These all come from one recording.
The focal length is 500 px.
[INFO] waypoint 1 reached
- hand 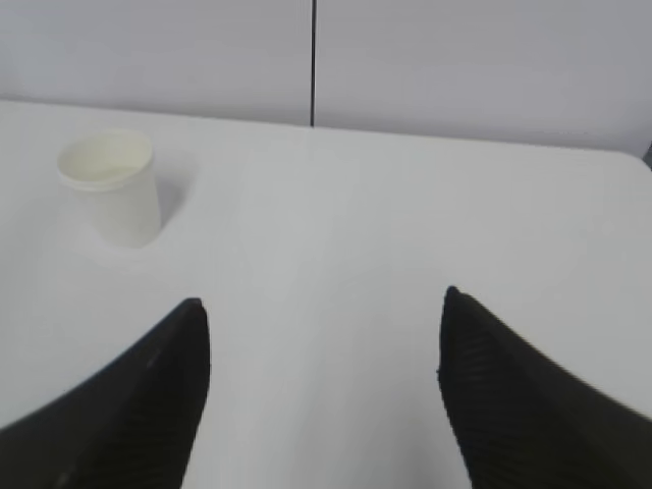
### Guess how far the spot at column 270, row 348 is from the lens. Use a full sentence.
The spot at column 270, row 348 lies at roughly 15.0in from the camera.

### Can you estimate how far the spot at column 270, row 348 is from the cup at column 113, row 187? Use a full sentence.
The segment joining the cup at column 113, row 187 and the spot at column 270, row 348 has a length of 6.7in.

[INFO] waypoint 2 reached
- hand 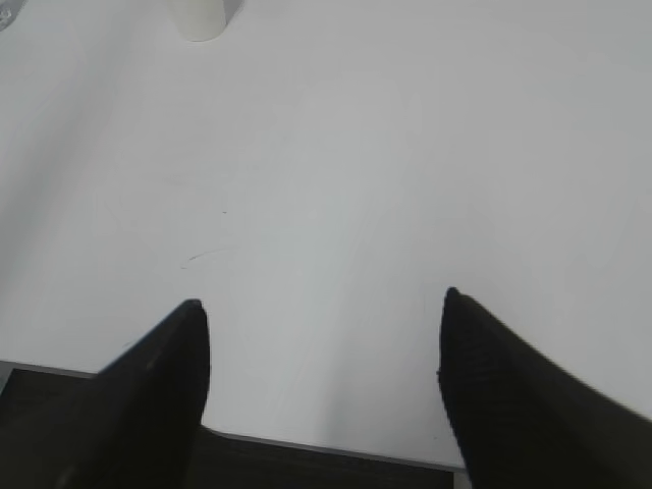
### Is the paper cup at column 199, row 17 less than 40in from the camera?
yes

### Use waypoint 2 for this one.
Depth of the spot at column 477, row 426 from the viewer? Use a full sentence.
The distance between the lens and the spot at column 477, row 426 is 4.0in.

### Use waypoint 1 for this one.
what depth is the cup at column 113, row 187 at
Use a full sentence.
From the lens, the cup at column 113, row 187 is about 15.1in away.

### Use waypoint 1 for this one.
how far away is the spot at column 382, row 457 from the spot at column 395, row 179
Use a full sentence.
The distance of the spot at column 395, row 179 from the spot at column 382, row 457 is about 11.2in.

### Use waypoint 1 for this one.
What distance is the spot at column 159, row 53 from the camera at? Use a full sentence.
The photo places the spot at column 159, row 53 at a depth of 22.0in.

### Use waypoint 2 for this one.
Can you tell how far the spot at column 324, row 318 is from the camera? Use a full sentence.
The spot at column 324, row 318 is at a depth of 13.9in.

